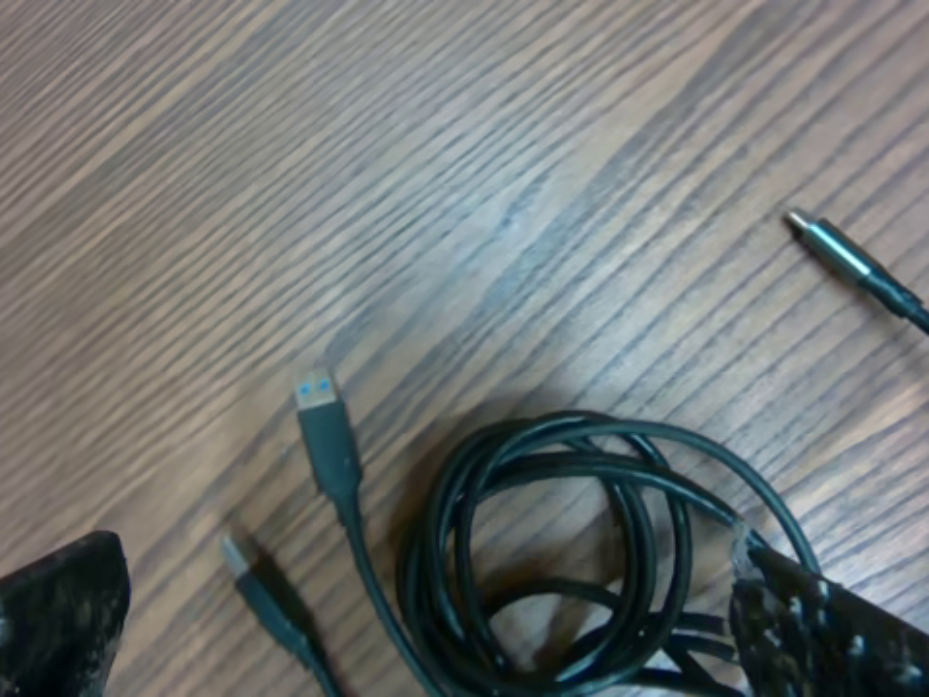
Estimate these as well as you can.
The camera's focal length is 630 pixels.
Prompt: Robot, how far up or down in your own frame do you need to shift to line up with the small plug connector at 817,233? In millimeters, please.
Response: Up: 22 mm

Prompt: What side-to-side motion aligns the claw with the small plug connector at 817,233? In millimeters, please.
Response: Right: 112 mm

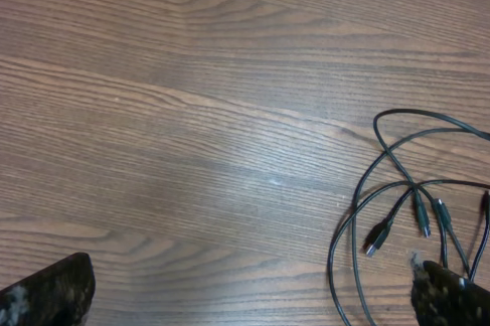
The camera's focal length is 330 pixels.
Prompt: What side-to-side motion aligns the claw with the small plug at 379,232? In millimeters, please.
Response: Right: 137 mm

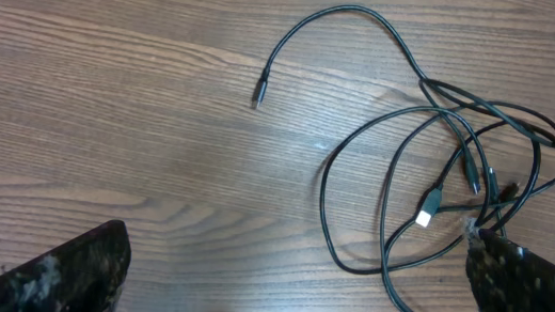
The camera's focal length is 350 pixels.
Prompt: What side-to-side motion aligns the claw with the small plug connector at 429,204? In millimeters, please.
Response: Right: 133 mm

